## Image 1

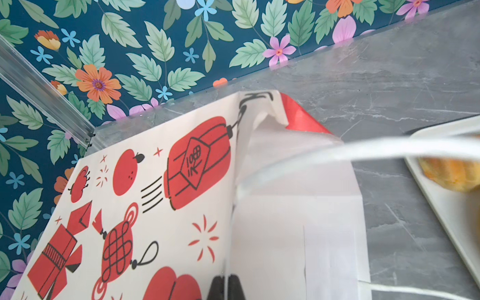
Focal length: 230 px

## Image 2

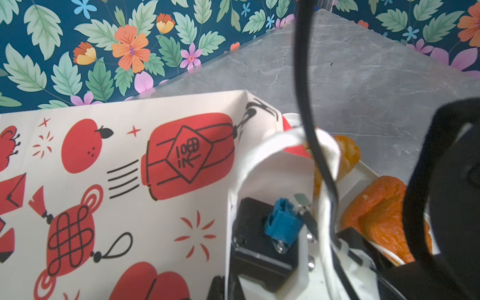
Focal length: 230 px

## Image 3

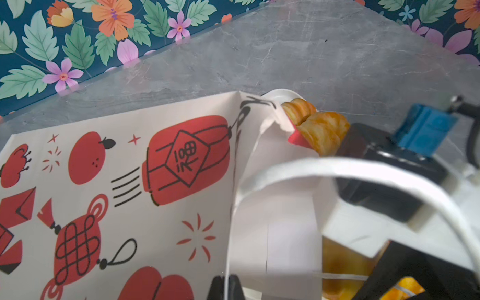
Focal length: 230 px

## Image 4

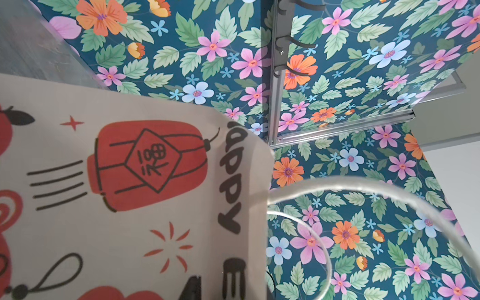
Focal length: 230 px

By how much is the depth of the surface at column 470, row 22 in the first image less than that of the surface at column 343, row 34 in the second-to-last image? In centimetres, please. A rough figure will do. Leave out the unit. 16
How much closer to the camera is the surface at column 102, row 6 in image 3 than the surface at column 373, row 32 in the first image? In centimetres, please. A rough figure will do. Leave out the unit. 6
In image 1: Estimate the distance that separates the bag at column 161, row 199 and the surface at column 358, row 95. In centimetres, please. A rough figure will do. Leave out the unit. 32
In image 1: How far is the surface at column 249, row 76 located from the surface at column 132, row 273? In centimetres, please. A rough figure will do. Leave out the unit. 40
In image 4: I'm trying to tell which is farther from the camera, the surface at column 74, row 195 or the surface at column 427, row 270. surface at column 427, row 270
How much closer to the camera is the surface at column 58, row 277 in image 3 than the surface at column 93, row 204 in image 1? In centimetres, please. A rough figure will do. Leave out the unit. 6
